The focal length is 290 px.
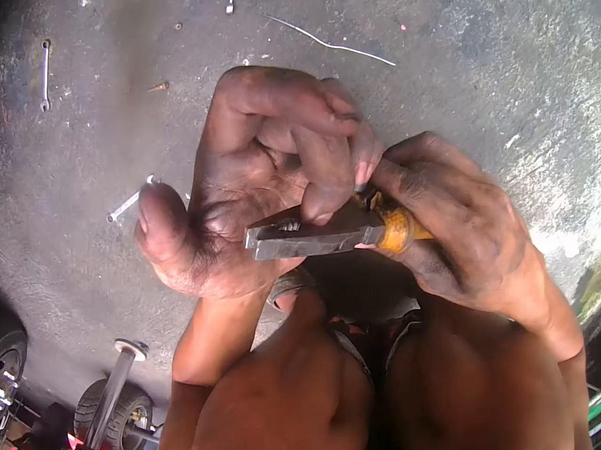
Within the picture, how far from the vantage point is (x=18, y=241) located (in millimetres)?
561

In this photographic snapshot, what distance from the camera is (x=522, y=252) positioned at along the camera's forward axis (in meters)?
0.134

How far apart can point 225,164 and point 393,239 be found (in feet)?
0.277

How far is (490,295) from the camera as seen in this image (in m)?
0.140

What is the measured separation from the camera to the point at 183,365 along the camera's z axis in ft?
0.879

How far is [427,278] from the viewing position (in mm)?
162

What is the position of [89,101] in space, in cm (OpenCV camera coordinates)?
(-35.1, -22.7, 36.7)

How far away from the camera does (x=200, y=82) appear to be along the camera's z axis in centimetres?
37.0

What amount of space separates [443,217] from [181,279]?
0.406 ft

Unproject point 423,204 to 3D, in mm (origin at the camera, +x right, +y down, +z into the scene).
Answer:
(60, -11, 131)

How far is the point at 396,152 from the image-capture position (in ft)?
0.575

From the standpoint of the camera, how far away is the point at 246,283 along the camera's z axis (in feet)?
0.475

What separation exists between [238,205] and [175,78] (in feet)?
1.148

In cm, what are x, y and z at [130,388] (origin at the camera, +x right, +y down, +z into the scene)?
(-70.8, 70.4, 93.7)

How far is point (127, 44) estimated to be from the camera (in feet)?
1.059
